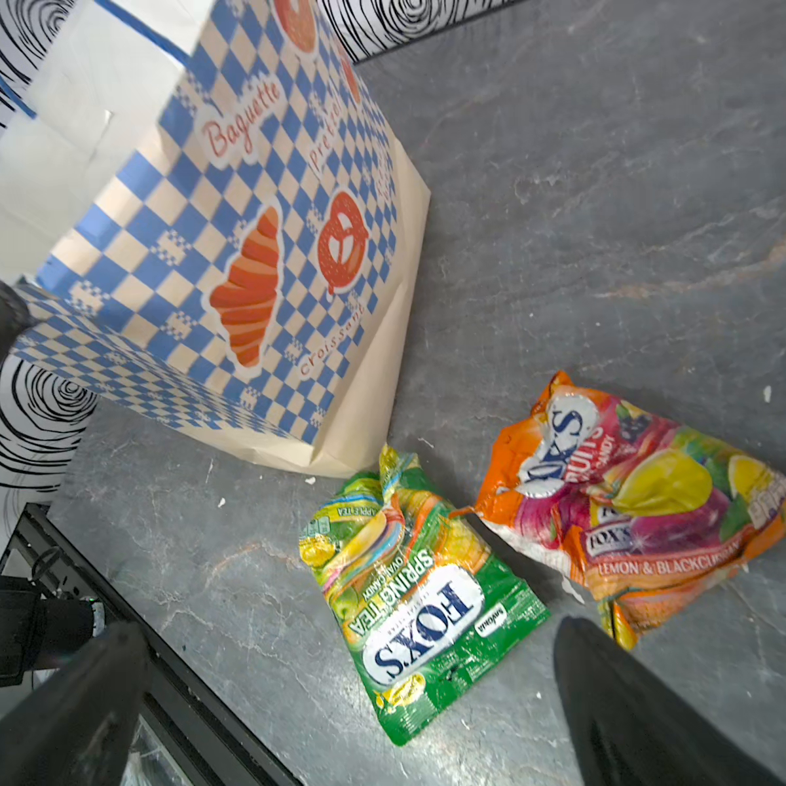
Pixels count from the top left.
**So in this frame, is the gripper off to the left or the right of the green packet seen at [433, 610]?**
left

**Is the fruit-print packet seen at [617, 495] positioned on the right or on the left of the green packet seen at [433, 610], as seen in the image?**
right

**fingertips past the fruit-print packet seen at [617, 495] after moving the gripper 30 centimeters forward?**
yes

